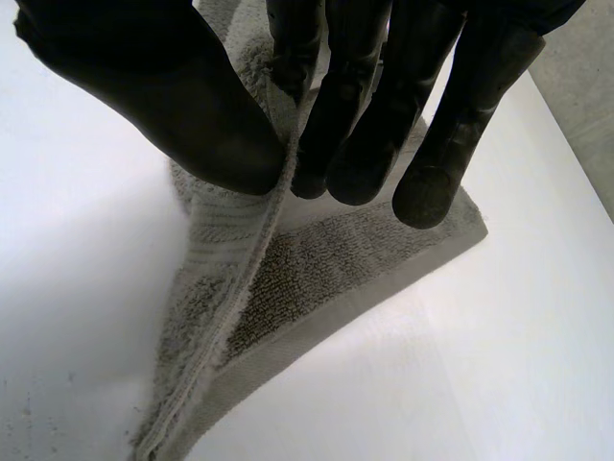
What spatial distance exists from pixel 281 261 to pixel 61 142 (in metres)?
0.134

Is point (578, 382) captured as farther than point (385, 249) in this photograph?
Yes

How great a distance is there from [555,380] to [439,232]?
169 mm

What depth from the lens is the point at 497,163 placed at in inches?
17.94

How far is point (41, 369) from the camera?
0.153 metres

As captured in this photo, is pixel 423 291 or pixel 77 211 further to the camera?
pixel 423 291

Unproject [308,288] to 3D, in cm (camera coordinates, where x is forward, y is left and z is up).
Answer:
(23.3, -0.3, -3.8)

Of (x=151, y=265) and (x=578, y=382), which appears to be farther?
(x=578, y=382)

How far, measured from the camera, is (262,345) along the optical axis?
20.2 cm

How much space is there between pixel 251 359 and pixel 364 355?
0.077 meters

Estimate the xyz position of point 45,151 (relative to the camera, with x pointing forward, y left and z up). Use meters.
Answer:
(0.187, 0.129, 0.038)

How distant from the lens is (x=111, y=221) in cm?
18.8

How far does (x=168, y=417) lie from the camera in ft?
0.539

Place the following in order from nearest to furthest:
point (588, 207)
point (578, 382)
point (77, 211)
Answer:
point (77, 211) → point (578, 382) → point (588, 207)

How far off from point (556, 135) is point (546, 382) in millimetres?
495

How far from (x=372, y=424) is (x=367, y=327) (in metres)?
0.056

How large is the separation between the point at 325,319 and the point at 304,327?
17 millimetres

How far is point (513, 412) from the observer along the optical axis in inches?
11.33

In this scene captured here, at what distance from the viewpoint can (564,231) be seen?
0.484m

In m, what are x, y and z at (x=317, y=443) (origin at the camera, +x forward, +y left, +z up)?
(0.197, -0.007, -0.113)

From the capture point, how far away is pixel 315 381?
211 mm

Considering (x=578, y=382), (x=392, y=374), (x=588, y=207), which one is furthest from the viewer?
(x=588, y=207)

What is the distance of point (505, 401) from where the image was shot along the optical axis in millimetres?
288
